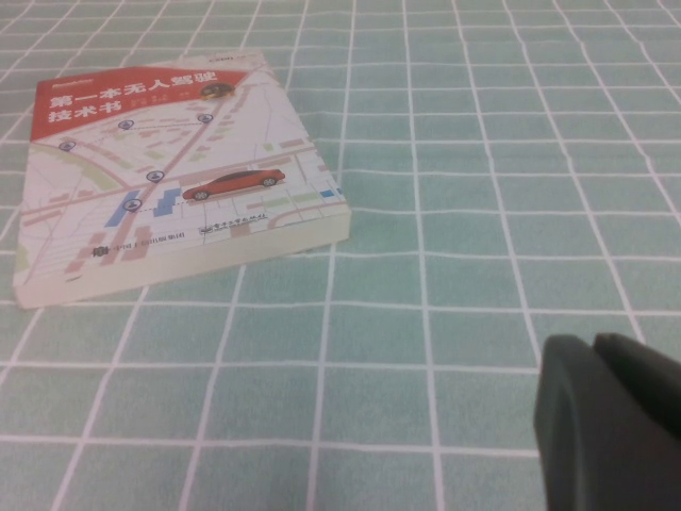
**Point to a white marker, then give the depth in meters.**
I can't find the white marker in this picture.

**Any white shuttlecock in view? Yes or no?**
no

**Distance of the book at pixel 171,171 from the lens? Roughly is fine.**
Somewhere near 0.41 m.

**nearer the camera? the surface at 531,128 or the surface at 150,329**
The surface at 150,329 is closer.

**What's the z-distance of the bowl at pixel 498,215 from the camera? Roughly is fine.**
I'd need a view that shows the bowl, and this one doesn't.

